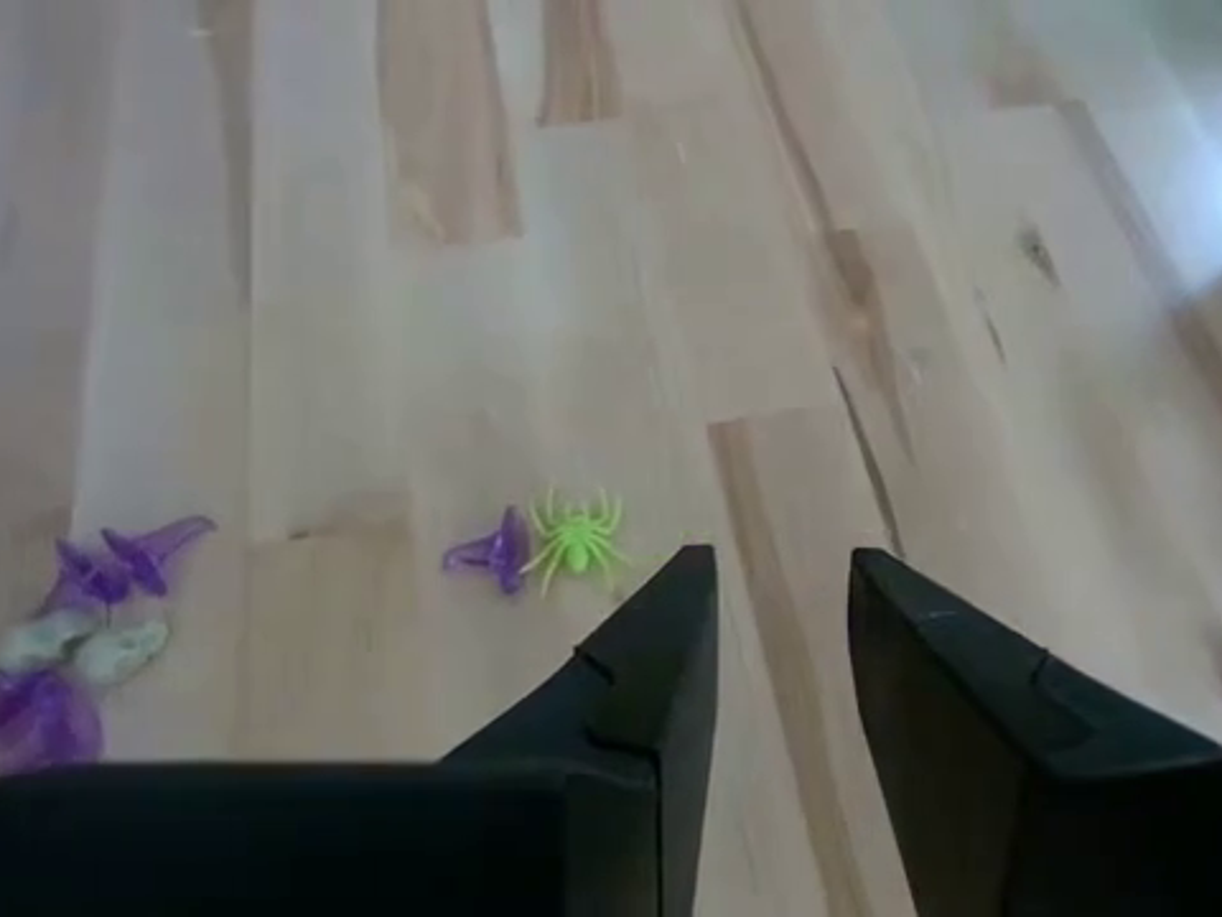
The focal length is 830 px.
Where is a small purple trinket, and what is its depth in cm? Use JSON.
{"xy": [500, 551], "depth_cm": 22.7}
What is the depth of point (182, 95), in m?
0.290
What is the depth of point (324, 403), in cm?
24.2
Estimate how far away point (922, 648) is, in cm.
7.9
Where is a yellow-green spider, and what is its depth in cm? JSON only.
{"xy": [579, 531], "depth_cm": 23.0}
